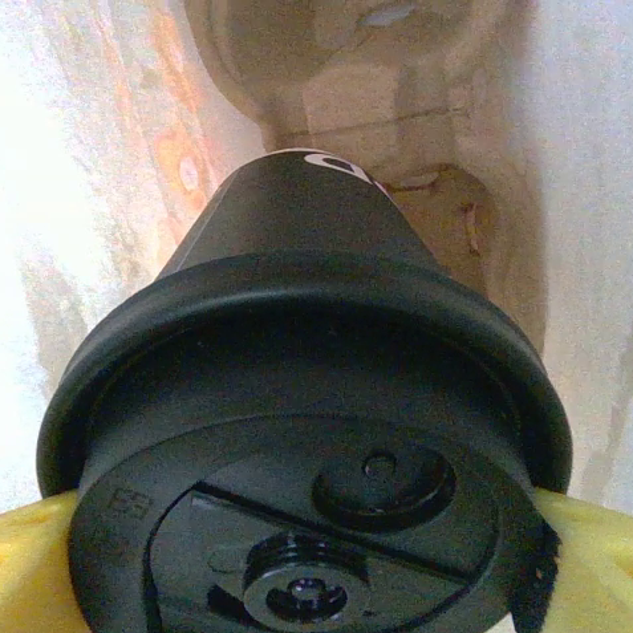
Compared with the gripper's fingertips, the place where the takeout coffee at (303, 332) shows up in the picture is higher.
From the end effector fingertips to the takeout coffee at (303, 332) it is 4.1 centimetres.
